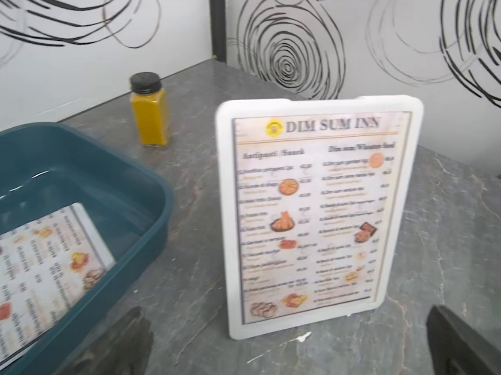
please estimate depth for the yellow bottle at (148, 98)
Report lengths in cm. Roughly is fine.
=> 43 centimeters
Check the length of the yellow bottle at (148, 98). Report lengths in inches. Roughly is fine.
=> 4 inches
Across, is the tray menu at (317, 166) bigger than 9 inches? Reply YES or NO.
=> NO
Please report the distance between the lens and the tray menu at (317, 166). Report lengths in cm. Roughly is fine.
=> 23 centimeters
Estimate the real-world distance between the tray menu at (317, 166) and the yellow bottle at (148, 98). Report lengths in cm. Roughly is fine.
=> 32 centimeters
